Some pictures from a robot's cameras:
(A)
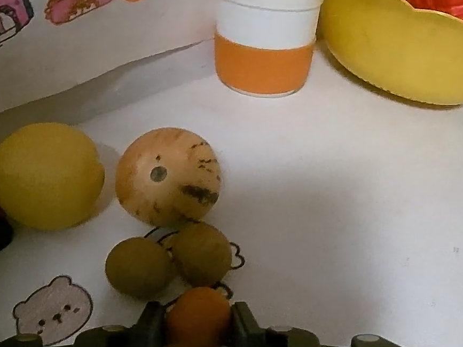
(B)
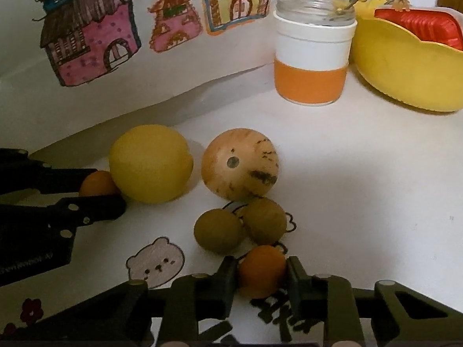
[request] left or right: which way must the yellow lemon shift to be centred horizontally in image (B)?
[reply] right
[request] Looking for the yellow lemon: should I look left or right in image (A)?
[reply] left
